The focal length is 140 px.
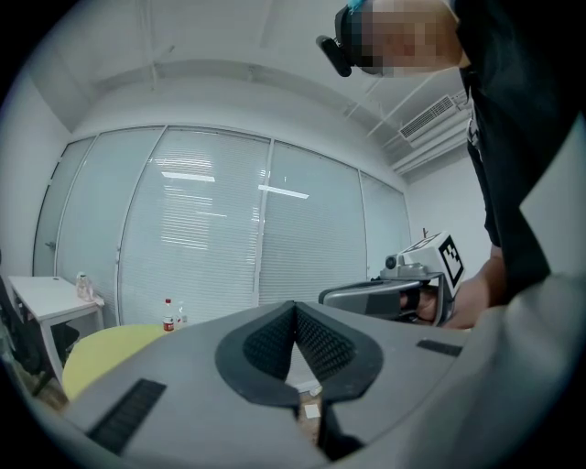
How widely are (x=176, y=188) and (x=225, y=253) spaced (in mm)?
666

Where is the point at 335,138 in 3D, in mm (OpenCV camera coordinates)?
(570, -1282, 1595)

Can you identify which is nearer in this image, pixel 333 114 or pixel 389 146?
pixel 333 114

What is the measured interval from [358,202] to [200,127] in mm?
1852

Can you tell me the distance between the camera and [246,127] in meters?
1.164

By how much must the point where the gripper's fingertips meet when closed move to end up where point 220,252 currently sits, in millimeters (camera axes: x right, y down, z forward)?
(-532, 78, 810)

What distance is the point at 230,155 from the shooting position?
3.520 feet

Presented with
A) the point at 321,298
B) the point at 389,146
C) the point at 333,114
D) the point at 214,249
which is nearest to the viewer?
the point at 321,298

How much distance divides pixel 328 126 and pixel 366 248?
1.693 metres

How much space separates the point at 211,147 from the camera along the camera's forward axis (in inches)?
40.26

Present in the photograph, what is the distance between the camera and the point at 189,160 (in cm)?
93.4

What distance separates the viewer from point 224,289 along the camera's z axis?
0.883 metres

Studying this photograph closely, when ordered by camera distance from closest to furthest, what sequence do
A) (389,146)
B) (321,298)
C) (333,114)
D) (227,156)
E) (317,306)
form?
(317,306), (321,298), (227,156), (333,114), (389,146)

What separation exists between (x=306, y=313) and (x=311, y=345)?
0.078 feet

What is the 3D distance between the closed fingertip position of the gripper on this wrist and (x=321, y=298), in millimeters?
38

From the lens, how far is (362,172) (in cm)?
163.6

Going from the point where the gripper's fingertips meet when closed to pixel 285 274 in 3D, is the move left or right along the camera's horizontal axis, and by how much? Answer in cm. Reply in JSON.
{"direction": "left", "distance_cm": 6.9}

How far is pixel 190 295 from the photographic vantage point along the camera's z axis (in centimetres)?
79.1

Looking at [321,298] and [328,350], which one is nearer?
[328,350]

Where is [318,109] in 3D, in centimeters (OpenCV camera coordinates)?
(37.2, -185.5, 162.0)

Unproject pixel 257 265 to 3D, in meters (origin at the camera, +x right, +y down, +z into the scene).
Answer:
(-0.260, 0.229, 0.981)

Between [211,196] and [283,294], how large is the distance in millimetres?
939

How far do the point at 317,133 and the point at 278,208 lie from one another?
1.192 meters

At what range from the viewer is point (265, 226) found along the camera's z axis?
1057 millimetres

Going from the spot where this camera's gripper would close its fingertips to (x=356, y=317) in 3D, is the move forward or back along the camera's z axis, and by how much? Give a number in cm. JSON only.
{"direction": "back", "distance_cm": 3.3}

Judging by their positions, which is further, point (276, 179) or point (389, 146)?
point (389, 146)

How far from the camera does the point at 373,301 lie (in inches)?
4.48
